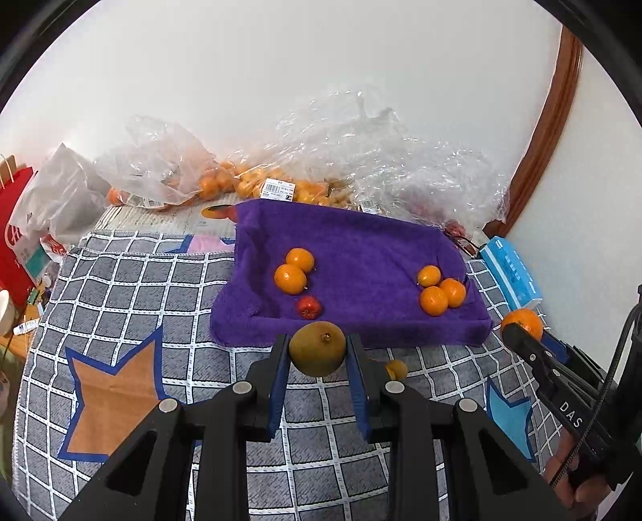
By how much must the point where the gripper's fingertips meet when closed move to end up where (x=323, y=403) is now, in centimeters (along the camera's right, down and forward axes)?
(0.6, 8.1, 7.7)

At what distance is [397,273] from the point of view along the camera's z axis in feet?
1.154

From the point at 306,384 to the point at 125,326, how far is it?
0.202 meters

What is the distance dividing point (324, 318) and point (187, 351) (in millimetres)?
148

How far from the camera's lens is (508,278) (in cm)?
37.1

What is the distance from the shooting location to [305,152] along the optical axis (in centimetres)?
37.6

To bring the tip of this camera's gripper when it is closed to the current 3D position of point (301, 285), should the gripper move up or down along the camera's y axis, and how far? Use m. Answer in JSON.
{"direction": "up", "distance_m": 0.027}

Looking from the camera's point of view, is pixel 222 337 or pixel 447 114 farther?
pixel 447 114

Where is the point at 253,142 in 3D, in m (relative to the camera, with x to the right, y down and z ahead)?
(-0.109, -0.235, 0.369)

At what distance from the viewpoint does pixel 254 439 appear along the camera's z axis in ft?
0.207

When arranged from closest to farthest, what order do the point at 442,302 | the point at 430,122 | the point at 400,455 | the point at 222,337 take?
the point at 400,455, the point at 222,337, the point at 442,302, the point at 430,122

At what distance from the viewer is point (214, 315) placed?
0.208 metres

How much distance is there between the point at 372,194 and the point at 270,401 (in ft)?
1.271

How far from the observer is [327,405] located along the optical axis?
20.7 centimetres

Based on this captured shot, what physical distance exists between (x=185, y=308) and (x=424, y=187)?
394 millimetres

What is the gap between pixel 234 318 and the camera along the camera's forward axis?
0.207m

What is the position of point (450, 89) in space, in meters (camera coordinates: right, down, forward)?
(0.279, -0.395, 0.342)

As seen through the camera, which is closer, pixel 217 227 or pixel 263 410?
pixel 263 410

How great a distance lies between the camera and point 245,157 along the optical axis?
14.68 inches

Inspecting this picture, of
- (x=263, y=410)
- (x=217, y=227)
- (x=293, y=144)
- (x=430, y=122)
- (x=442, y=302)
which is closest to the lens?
(x=263, y=410)

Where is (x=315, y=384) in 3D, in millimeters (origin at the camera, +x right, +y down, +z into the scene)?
(-2, 102, 220)

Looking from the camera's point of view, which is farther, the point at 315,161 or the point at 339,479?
the point at 315,161

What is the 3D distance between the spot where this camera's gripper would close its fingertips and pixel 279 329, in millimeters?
93

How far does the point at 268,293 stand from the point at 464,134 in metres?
0.547

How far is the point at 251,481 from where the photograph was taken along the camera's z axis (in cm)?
14.0

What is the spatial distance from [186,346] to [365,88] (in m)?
0.490

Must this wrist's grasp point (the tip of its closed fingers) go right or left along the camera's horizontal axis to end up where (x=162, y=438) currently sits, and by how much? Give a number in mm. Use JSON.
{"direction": "left", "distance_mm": 43}
